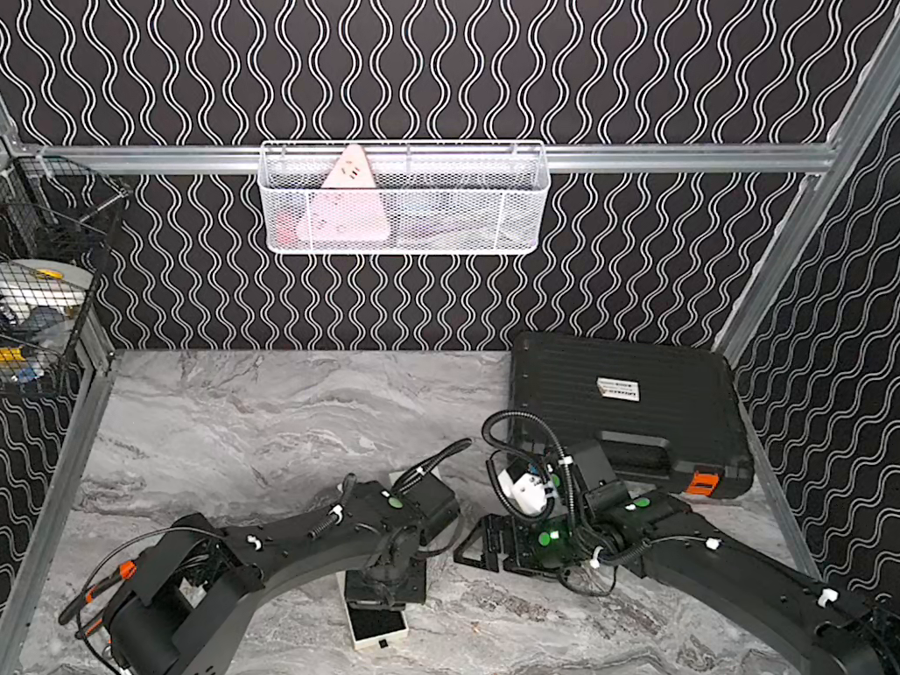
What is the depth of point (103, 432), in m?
1.130
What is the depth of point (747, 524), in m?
1.014
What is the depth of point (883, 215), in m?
0.879
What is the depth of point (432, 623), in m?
0.908
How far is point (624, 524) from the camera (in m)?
0.632
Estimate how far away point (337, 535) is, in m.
0.593
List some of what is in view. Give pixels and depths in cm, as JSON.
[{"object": "black plastic tool case", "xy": [680, 415], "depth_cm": 105.1}, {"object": "black wire corner basket", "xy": [41, 328], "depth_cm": 86.3}, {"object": "pink triangular card", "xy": [348, 207], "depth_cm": 87.9}]
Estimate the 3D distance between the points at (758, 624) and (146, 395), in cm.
99.5
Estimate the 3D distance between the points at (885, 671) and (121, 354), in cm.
119.2
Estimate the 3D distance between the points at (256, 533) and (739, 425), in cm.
84.1
